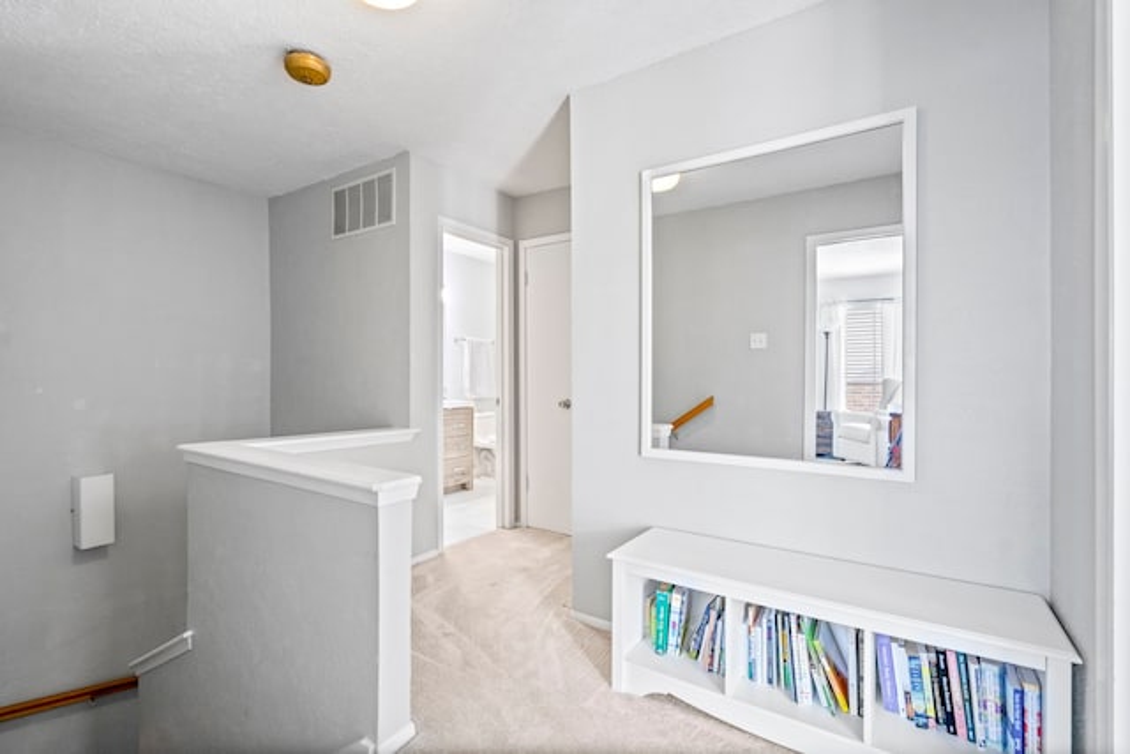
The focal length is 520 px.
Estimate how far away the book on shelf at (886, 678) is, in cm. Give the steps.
Edges: (882, 635), (889, 711)
Physical size ≈ 20.9 cm
Apparent size = √((889 − 882)² + (711 − 635)²) = 76 px
Distance from the camera = focal length × physical size / apparent size = 520 × 20.9 / 76 = 143.0 cm
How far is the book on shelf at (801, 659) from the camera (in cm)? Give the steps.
Edges: (795, 614), (806, 705)
Physical size ≈ 26.8 cm
Apparent size = √((806 − 795)² + (705 − 614)²) = 92 px
Distance from the camera = focal length × physical size / apparent size = 520 × 26.8 / 92 = 151.5 cm
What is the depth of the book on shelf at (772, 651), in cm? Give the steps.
Edges: (771, 608), (771, 684)
Physical size ≈ 23.1 cm
Apparent size = 684 − 608 = 76 px
Distance from the camera = focal length × physical size / apparent size = 520 × 23.1 / 76 = 158.1 cm
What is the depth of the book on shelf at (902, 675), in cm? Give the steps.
Edges: (898, 642), (906, 718)
Physical size ≈ 20.7 cm
Apparent size = √((906 − 898)² + (718 − 642)²) = 76 px
Distance from the camera = focal length × physical size / apparent size = 520 × 20.7 / 76 = 141.6 cm
